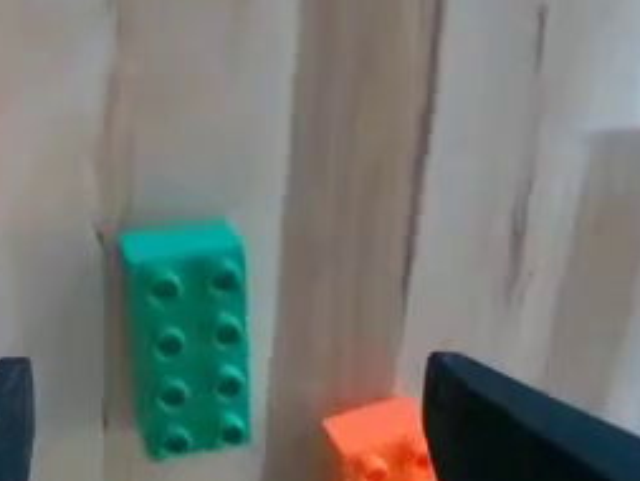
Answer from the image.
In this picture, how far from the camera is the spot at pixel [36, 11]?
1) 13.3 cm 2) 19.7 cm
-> 2)
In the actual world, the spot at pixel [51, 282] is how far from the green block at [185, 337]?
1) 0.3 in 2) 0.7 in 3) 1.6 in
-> 3)
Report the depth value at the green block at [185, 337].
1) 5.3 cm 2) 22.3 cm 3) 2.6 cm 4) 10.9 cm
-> 2)
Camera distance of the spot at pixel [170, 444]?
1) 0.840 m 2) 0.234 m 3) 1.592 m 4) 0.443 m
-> 2)
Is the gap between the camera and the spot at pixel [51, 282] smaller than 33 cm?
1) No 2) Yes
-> 2)
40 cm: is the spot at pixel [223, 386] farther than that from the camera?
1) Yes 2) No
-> 2)
